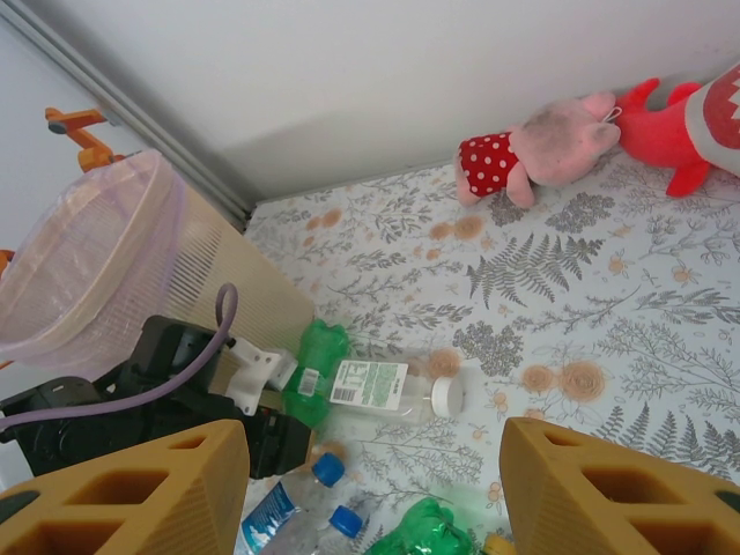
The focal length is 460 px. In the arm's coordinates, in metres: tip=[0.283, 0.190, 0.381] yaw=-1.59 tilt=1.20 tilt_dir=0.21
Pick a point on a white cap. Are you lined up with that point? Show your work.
White cap: pixel (448, 397)
Where the gripper would land, going straight down: below the picture
Error right in the picture ≈ -0.108 m
Error up in the picture ≈ 0.160 m
Picture right, in the arm's axes = (cos(yaw), sin(yaw)) = (cos(-1.59), sin(-1.59)) = (-0.019, -1.000)
Picture up, in the arm's axes = (-sin(yaw), cos(yaw)) = (1.000, -0.019)
Move = error right * picture right + error up * picture up = -0.108 * (-0.019, -1.000) + 0.160 * (1.000, -0.019) = (0.162, 0.105) m
New position = tip + move = (0.283, 0.190) + (0.162, 0.105) = (0.445, 0.295) m
Length of the move = sqrt(0.162^2 + 0.105^2) = 0.193 m
Lined up (within 0.02 m)? 0.193 >= 0.02, so no
